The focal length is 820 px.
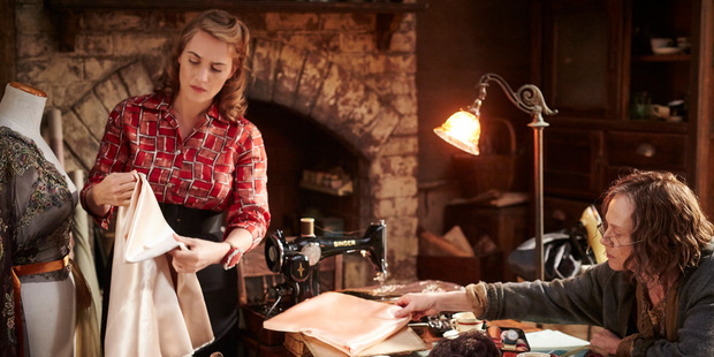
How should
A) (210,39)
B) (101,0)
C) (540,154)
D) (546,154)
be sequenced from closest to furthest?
(210,39), (540,154), (101,0), (546,154)

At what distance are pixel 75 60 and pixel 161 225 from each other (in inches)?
83.3

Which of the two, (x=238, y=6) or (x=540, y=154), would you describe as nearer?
(x=540, y=154)

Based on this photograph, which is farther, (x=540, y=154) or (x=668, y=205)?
(x=540, y=154)

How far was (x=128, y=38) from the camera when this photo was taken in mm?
4082

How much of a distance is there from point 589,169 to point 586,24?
939 mm

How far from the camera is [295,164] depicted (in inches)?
210

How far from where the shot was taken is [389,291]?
285cm

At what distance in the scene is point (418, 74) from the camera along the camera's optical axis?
548 centimetres

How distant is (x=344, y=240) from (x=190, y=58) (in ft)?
2.61

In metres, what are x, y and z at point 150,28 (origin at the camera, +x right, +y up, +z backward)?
(-1.04, 0.76, -4.14)

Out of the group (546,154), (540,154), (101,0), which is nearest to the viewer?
(540,154)

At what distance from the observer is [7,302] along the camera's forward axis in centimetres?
210

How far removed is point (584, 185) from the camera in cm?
539

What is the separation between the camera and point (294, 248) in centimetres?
262

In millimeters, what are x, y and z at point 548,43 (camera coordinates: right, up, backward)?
(1290, 910, -5535)

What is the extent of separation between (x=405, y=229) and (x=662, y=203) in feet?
10.2

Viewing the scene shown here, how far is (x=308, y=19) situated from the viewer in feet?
15.0

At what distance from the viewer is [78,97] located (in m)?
4.01

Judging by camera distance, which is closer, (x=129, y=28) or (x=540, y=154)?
(x=540, y=154)

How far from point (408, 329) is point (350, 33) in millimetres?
2716

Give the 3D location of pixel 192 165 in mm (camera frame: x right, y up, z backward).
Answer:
(-498, 40, -2496)

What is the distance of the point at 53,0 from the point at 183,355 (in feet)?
7.21
